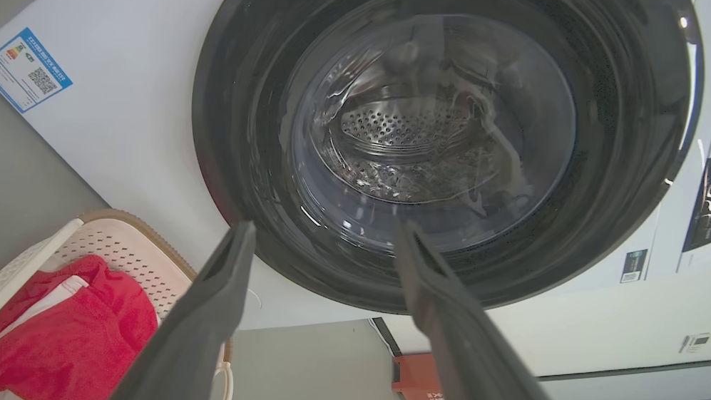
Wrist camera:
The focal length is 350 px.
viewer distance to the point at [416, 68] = 0.366 m
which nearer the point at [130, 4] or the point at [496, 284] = the point at [130, 4]
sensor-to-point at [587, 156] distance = 0.355 m
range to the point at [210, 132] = 0.376 m
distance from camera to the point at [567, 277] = 0.441 m
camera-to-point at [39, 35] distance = 0.364 m
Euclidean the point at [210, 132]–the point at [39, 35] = 0.234 m
